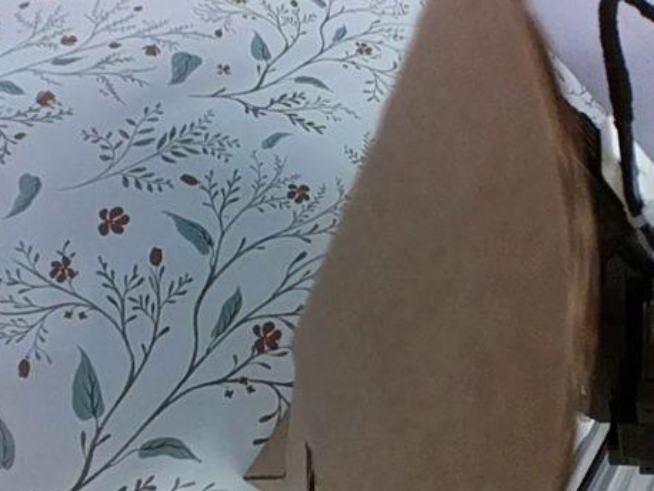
The point at column 266, row 90 has a depth from the camera of 306mm.
Relative to the camera, the point at column 99, row 147 sits at a depth of 241mm.
The point at column 260, row 190 lies at roughly 268mm from the camera.
Of the point at column 9, row 330 and the point at column 16, row 10, the shallower in depth is the point at column 9, row 330.
Looking through the camera, the point at column 130, row 44 is about 282mm away.
The camera is separated from the point at column 293, row 170 by 284mm.
The direct distance between the point at column 266, row 90 and the point at column 99, row 147 works out to 116mm.
